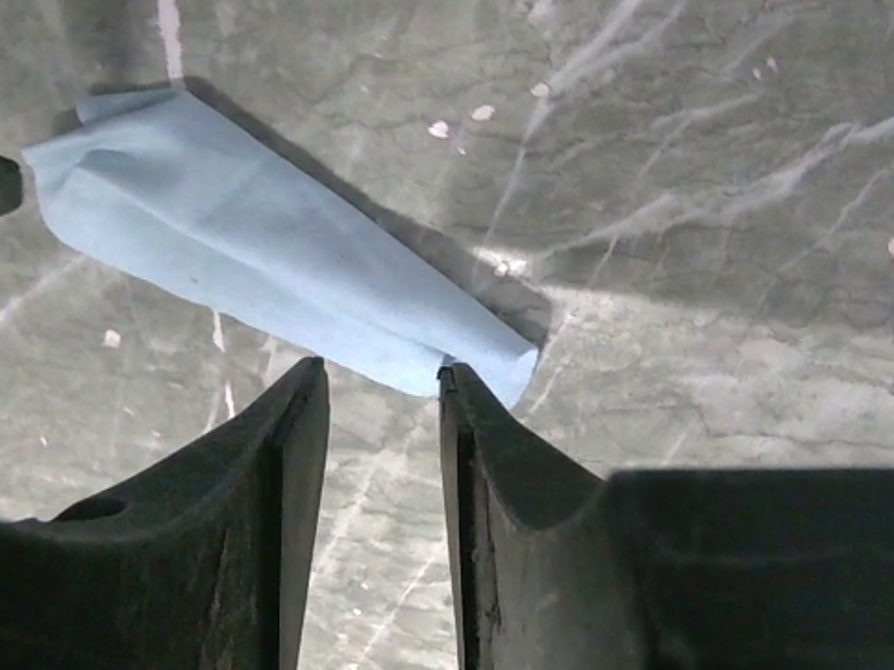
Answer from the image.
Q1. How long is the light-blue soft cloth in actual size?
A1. around 5.4 inches

